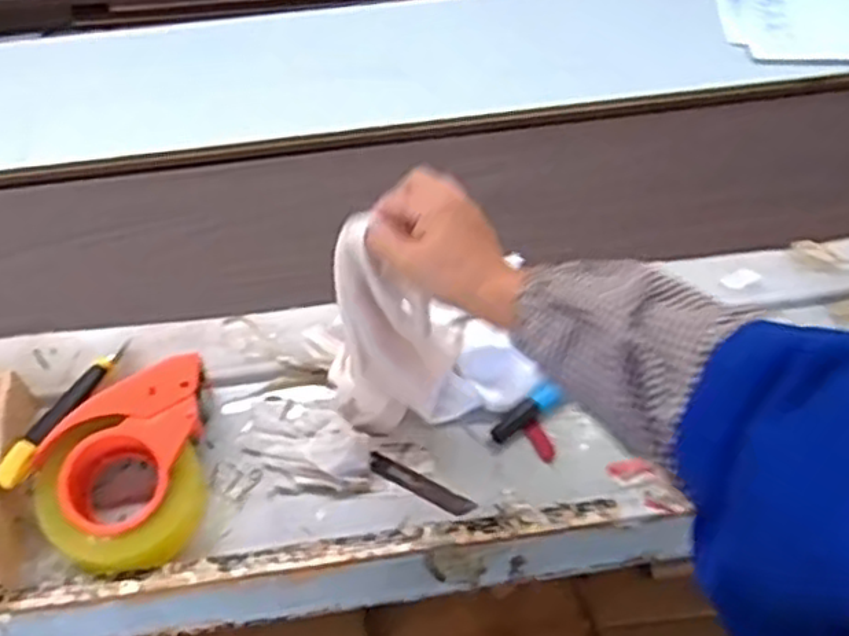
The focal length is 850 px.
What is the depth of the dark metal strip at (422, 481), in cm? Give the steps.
Edge pixels: (369, 458), (471, 513)
Actual size ≈ 9.3 cm
Apparent size = √((471 - 369)² + (513 - 458)²) = 116 px
Distance = focal length · actual size / apparent size = 850 · 9.3 / 116 = 68.1 cm
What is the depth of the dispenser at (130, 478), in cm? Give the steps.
Edge pixels: (134, 372), (134, 573)
Actual size ≈ 15.3 cm
Apparent size = 573 - 372 = 201 px
Distance = focal length · actual size / apparent size = 850 · 15.3 / 201 = 64.7 cm
